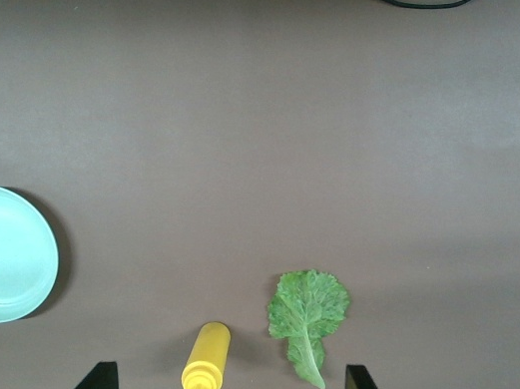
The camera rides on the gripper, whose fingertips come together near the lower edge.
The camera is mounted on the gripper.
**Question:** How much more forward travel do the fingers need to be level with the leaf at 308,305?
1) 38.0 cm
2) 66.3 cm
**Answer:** 1) 38.0 cm

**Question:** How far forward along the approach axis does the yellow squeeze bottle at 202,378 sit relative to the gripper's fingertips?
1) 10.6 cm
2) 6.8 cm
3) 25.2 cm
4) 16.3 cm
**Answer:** 3) 25.2 cm

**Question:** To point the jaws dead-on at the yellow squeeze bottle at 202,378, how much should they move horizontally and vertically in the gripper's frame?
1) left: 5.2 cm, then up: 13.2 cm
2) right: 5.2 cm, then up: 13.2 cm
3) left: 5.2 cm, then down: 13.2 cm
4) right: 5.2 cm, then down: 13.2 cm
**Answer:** 3) left: 5.2 cm, then down: 13.2 cm

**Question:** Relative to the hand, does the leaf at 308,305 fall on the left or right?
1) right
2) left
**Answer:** 1) right

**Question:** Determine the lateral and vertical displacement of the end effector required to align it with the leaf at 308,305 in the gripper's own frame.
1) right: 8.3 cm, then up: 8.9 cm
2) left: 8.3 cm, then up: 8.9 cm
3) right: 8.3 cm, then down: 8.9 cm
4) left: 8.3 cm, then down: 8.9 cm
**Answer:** 3) right: 8.3 cm, then down: 8.9 cm

